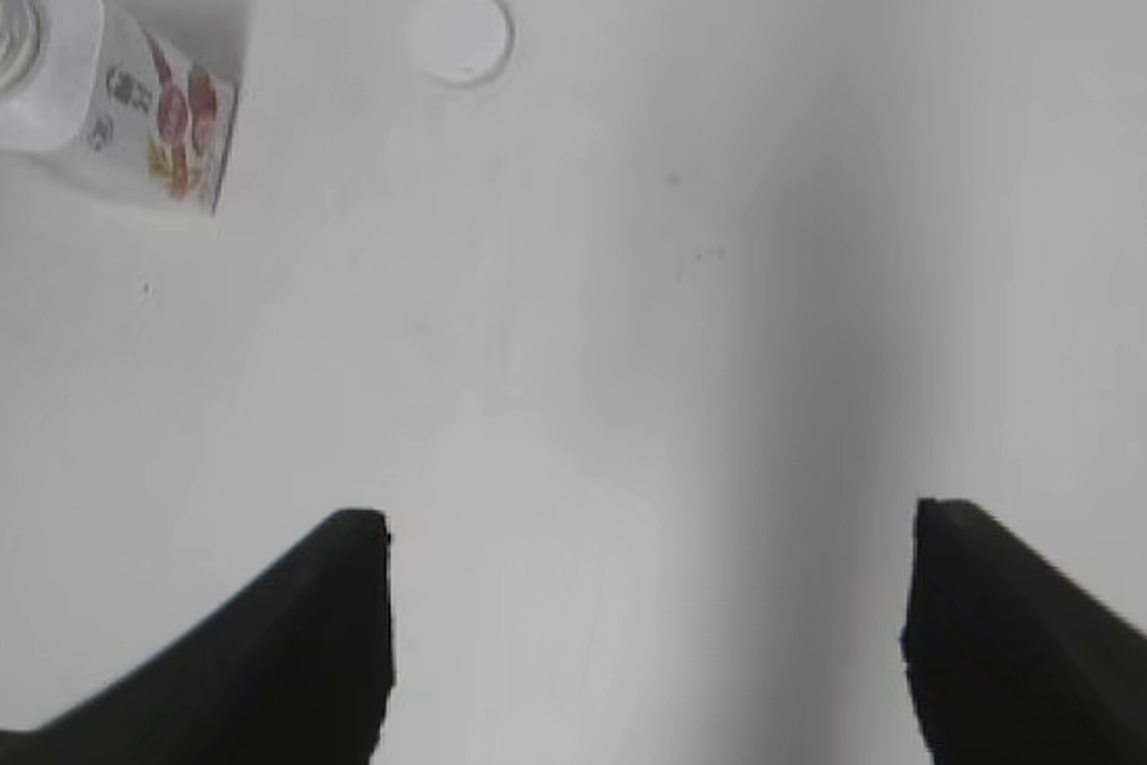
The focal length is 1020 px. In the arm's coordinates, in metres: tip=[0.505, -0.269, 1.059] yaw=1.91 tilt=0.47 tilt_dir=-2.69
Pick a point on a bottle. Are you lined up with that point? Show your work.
Bottle: at (105, 93)
Spot straight below the gripper: (679, 465)
Offset right in the image ≈ -0.173 m
Offset up in the image ≈ 0.118 m
Image right, in the arm's axes = (cos(yaw), sin(yaw)) = (cos(1.91), sin(1.91)) = (-0.333, 0.943)
Image up, in the arm's axes = (-sin(yaw), cos(yaw)) = (-0.943, -0.333)
Move = offset right × image right + offset up × image up = -0.173 × (-0.333, 0.943) + 0.118 × (-0.943, -0.333) = (-0.054, -0.202) m
Target = tip + move = (0.505, -0.269) + (-0.054, -0.202) = (0.451, -0.471) m
Distance to move = √((-0.054)² + (-0.202)²) = 0.209 m
Lined up (within 0.02 m)? 0.209 ≥ 0.02, so no
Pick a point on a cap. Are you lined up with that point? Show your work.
Cap: at (460, 34)
Spot straight below the gripper: (679, 465)
Offset right in the image ≈ -0.085 m
Offset up in the image ≈ 0.168 m
Image right, in the arm's axes = (cos(yaw), sin(yaw)) = (cos(1.91), sin(1.91)) = (-0.333, 0.943)
Image up, in the arm's axes = (-sin(yaw), cos(yaw)) = (-0.943, -0.333)
Move = offset right × image right + offset up × image up = -0.085 × (-0.333, 0.943) + 0.168 × (-0.943, -0.333) = (-0.130, -0.136) m
Target = tip + move = (0.505, -0.269) + (-0.130, -0.136) = (0.375, -0.405) m
Distance to move = √((-0.130)² + (-0.136)²) = 0.188 m
Lined up (within 0.02 m)? 0.188 ≥ 0.02, so no
